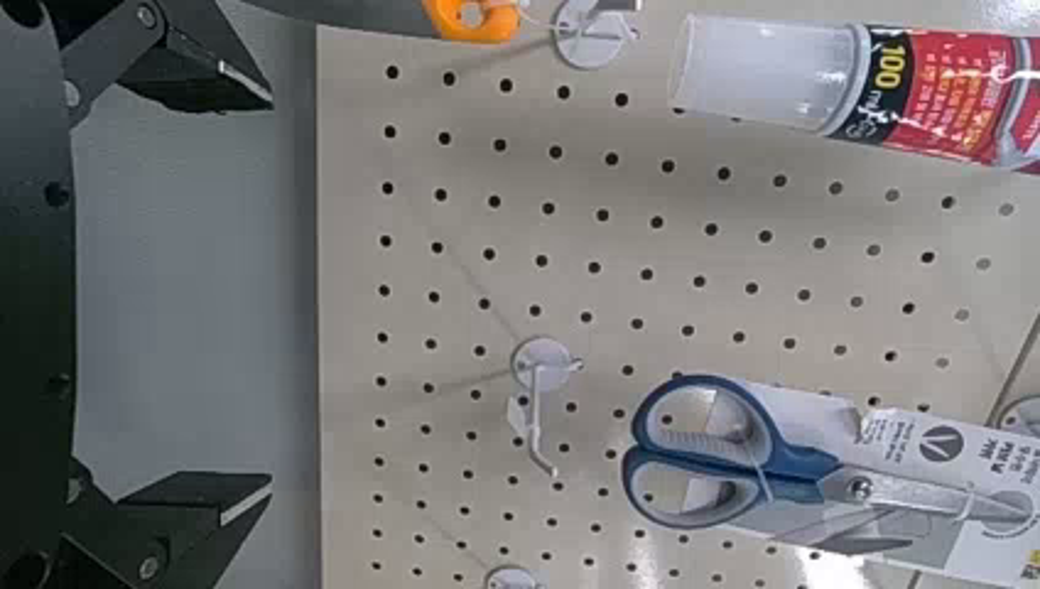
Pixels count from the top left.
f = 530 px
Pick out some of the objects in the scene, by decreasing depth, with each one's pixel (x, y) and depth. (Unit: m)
metal pegboard hook: [540, 364], 0.310 m
beige pegboard: [474, 202], 0.285 m
metal pegboard hook: [587, 33], 0.254 m

